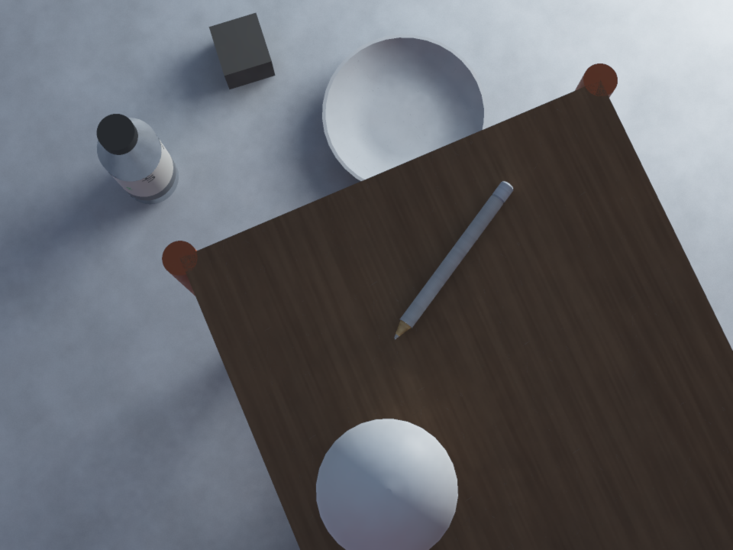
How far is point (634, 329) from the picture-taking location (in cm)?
56.6

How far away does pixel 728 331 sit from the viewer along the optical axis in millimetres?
984

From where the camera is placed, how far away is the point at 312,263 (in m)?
0.572

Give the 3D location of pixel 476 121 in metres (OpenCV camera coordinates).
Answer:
(0.099, -0.138, 0.994)

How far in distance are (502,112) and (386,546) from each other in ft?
1.969

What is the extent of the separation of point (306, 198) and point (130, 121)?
0.195 meters

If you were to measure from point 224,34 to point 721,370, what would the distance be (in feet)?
1.934

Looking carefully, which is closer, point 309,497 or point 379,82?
point 309,497

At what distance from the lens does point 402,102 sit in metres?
1.015

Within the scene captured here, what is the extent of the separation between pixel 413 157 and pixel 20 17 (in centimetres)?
39.0

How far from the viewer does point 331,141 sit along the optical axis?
98.4 centimetres

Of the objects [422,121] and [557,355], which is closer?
[557,355]

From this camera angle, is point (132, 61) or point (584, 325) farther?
point (132, 61)

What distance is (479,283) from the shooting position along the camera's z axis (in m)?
0.570

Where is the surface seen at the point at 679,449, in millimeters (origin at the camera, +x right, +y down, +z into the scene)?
(158, 88, 557)

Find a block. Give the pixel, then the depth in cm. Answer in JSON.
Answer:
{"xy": [242, 50], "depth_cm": 98.8}

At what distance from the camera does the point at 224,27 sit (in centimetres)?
99.2

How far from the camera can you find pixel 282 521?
3.147 feet

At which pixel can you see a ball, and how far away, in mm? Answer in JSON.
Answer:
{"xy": [386, 487], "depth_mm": 488}
